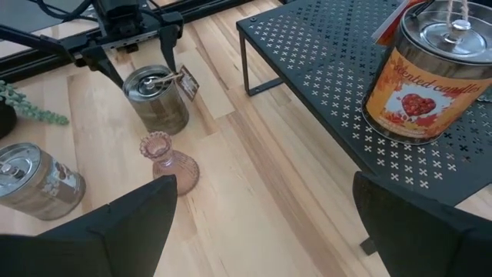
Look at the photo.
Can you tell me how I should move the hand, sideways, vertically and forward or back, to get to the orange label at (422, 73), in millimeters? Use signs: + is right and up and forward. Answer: +114, +38, +82
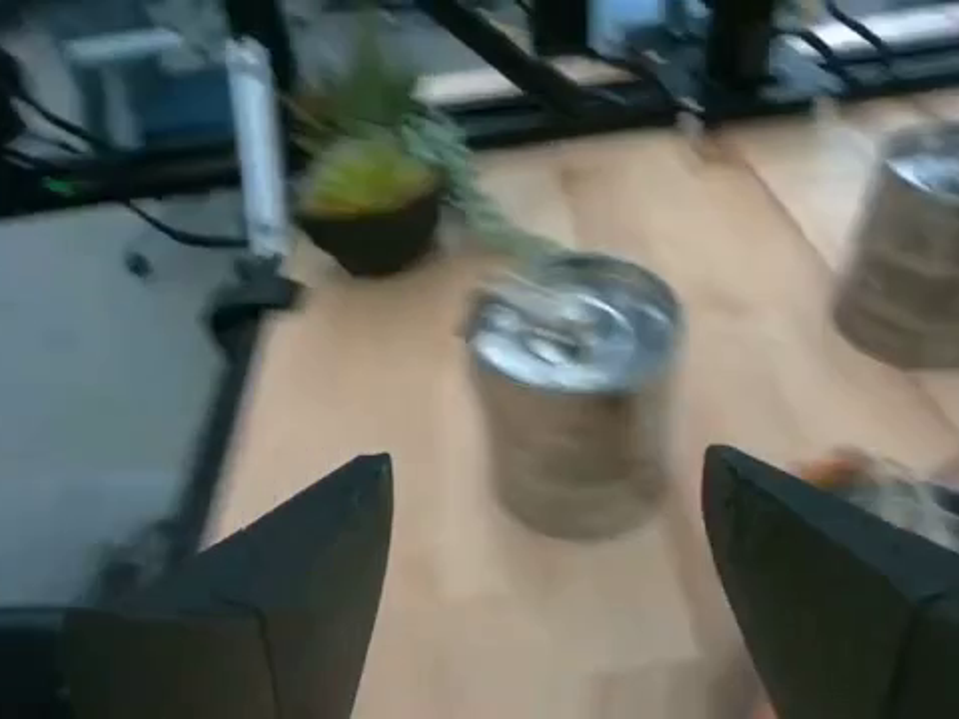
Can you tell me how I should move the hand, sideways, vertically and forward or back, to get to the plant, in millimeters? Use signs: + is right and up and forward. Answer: -78, +18, +280
